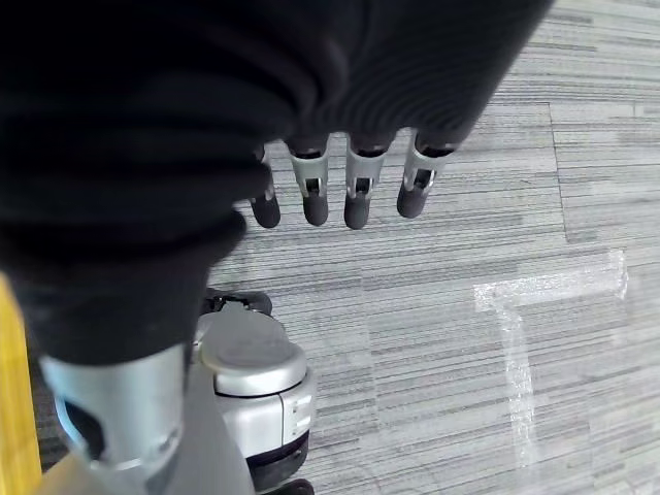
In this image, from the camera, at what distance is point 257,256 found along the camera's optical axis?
55.1cm

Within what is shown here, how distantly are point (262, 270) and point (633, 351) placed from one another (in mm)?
772

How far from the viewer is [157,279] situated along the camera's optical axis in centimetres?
5.9

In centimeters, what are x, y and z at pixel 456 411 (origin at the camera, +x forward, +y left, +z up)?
(59.8, -26.0, -27.2)

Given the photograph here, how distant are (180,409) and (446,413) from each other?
607mm

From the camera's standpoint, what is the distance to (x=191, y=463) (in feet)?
0.444

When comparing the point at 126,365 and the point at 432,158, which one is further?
the point at 432,158

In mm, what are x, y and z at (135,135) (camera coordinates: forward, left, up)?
(47, 26, 18)

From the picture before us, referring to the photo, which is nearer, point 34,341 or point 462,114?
point 34,341

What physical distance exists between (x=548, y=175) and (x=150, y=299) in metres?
0.779

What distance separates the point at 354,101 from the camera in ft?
0.248

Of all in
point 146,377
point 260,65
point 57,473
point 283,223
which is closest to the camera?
point 260,65

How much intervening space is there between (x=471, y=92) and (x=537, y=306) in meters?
0.685

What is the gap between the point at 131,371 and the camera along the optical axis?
7.2 centimetres

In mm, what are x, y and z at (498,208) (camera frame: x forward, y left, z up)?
(622, -351, 104)

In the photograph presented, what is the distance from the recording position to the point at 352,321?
0.571 meters

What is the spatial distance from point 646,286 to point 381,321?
584 mm

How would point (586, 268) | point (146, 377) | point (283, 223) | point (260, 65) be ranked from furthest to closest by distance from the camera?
point (586, 268), point (283, 223), point (146, 377), point (260, 65)

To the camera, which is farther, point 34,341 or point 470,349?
point 470,349

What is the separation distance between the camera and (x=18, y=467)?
0.324 m

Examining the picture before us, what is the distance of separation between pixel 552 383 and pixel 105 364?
782 mm

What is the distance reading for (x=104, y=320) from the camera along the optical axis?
6.0 cm

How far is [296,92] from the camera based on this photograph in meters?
0.059
